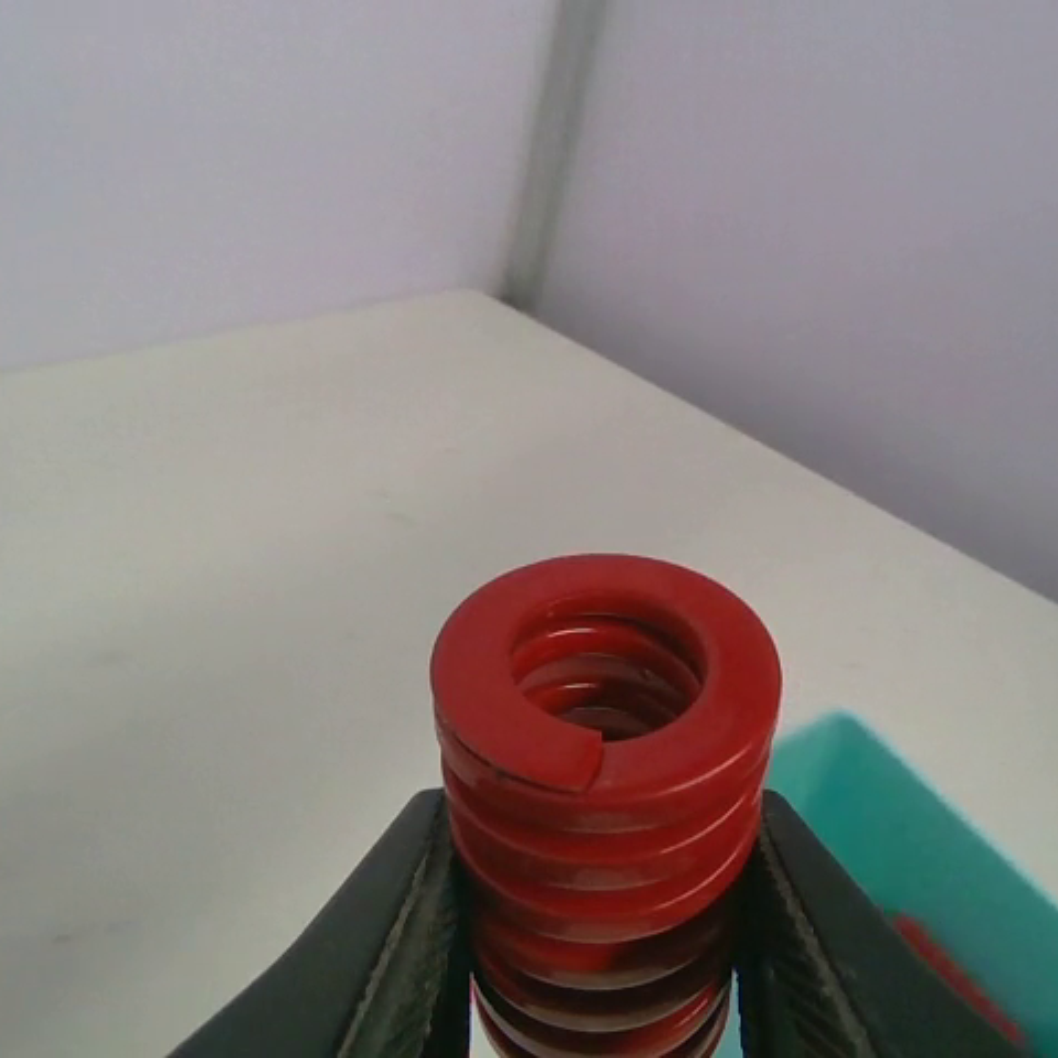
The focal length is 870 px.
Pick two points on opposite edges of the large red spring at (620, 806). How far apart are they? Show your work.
Physical size: about 2.7 cm
Endpoints: (450, 806), (759, 806)
Size in the image = 759 - 450 = 309 px
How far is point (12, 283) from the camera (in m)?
0.469
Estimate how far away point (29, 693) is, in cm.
32.4
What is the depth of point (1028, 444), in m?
0.602
